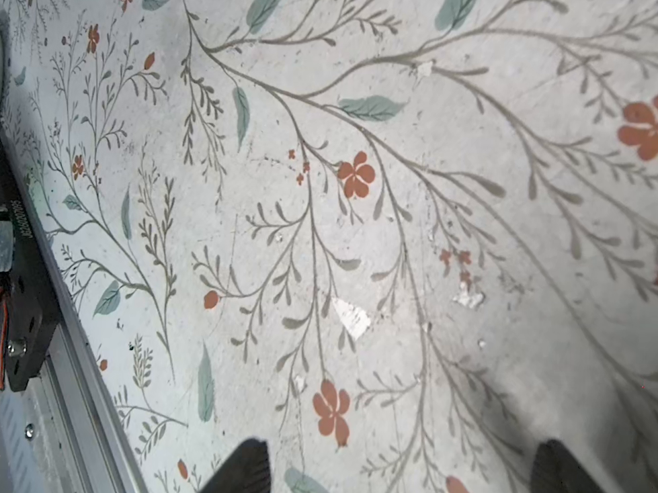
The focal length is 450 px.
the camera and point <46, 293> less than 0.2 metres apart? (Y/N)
N
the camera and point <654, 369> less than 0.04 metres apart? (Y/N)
N
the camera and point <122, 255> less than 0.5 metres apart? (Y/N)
Y
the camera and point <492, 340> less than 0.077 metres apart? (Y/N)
N
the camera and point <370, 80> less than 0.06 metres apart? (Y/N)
N
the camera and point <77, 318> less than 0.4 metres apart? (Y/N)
Y
